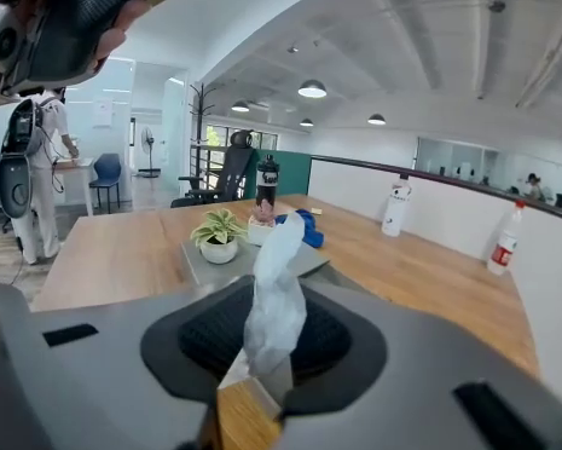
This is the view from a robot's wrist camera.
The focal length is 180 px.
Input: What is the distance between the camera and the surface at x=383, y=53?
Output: Around 2.68 m.
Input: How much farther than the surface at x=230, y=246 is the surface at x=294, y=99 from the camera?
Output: Around 5.34 m.
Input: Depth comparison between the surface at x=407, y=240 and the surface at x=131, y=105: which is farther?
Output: The surface at x=131, y=105.
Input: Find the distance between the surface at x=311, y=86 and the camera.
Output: Around 2.54 m.
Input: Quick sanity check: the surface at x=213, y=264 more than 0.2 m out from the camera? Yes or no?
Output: Yes.
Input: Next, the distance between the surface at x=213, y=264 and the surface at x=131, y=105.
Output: Around 3.34 m.
